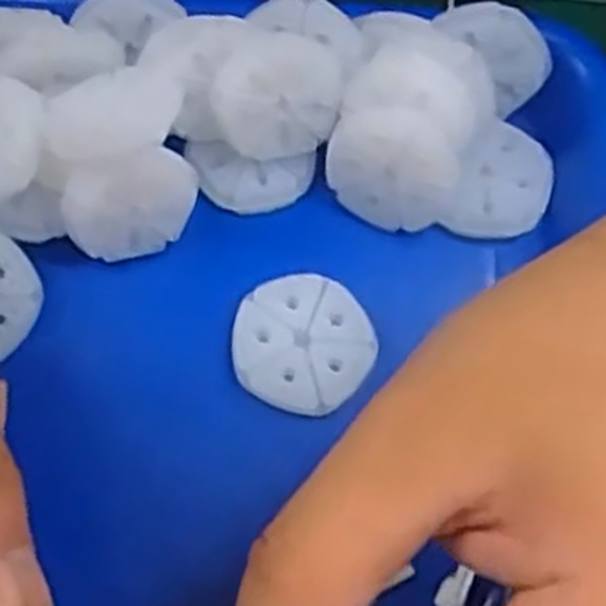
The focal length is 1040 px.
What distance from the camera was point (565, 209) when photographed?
30.9 cm

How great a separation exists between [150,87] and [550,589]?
17.1 centimetres

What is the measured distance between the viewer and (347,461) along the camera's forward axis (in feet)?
0.615

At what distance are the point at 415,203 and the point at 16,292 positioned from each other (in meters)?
0.116

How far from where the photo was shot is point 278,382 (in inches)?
11.14

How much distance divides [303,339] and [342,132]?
0.196 feet

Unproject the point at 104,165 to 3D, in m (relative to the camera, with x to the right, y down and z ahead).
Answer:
(-0.053, -0.037, 0.271)

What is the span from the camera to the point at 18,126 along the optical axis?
27.3 cm

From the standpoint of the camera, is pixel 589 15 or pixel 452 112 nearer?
pixel 452 112

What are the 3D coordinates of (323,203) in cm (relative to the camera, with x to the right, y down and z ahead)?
(0.6, -3.1, 32.5)

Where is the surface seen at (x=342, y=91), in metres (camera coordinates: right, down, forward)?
(0.011, -0.060, 0.291)

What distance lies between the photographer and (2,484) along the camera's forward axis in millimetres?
181

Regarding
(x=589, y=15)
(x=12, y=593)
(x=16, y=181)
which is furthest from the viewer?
(x=589, y=15)

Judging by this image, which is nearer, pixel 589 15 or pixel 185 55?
pixel 185 55

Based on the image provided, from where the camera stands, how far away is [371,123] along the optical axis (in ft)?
0.951

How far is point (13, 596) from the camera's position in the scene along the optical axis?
0.173 meters

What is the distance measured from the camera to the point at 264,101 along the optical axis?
0.948 feet

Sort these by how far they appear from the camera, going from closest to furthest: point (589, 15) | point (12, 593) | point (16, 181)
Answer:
point (12, 593) → point (16, 181) → point (589, 15)

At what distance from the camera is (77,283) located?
1.016 ft

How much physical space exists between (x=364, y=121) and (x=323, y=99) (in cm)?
1.3

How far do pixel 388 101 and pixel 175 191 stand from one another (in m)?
0.064

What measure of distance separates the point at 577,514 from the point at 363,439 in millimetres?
38

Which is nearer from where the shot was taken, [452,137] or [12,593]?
[12,593]
